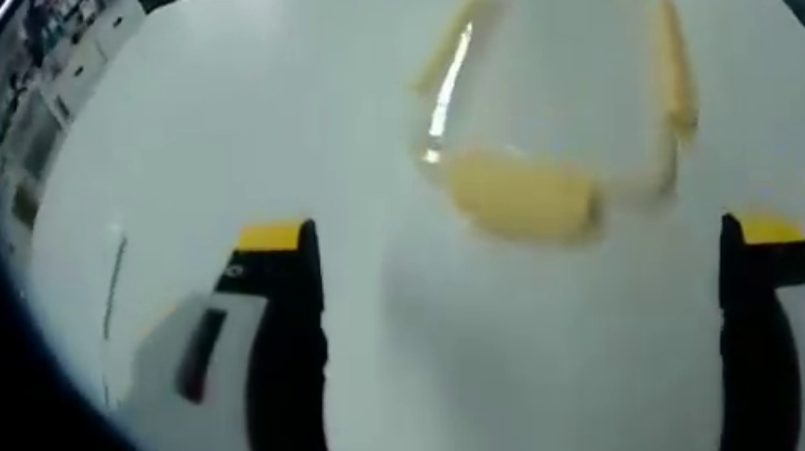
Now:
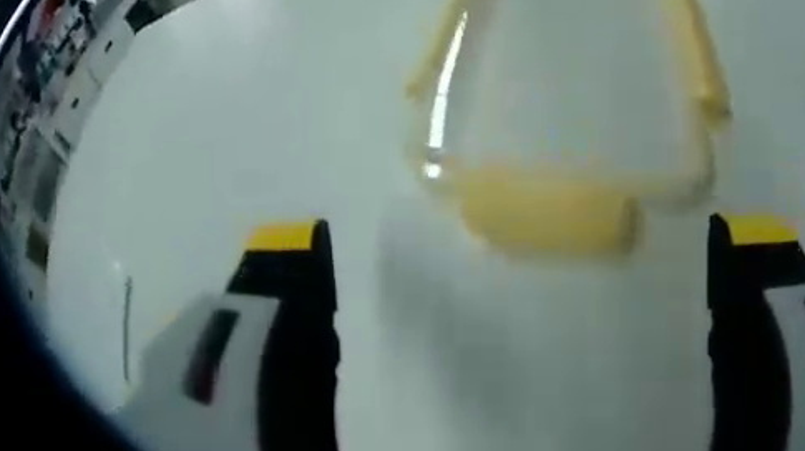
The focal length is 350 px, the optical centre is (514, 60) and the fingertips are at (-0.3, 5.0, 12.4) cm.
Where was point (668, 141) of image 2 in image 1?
[638, 146]
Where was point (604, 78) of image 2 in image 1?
[588, 89]
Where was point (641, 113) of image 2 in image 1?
[616, 120]
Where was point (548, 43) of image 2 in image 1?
[542, 57]
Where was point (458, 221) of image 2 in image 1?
[452, 205]
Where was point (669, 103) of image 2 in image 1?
[644, 115]
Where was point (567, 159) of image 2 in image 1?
[548, 154]
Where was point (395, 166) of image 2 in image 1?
[398, 154]
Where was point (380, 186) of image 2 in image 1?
[380, 177]
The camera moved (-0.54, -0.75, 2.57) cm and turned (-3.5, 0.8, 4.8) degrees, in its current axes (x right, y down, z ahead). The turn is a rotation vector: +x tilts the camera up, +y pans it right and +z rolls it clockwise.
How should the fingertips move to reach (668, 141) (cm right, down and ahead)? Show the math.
Match in image 1: (638, 146)
Lens distortion: too large to triangulate
Depth by eye ≈ 14.3 cm
Right of the camera ≈ 6.9 cm
Down from the camera ≈ 3.6 cm
From the fingertips = (right, down, depth) - fingertips = (6.9, 3.6, 14.3) - (-0.3, 5.0, 12.4) = (7.2, -1.4, 1.9) cm
Would the fingertips close on that exact spot? no
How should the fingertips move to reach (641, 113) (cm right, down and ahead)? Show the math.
Match in image 1: (616, 120)
Lens distortion: too large to triangulate
Depth by eye ≈ 15.6 cm
Right of the camera ≈ 6.0 cm
Down from the camera ≈ 2.5 cm
From the fingertips = (right, down, depth) - fingertips = (6.0, 2.5, 15.6) - (-0.3, 5.0, 12.4) = (6.3, -2.5, 3.2) cm
Would the fingertips close on that exact spot? no
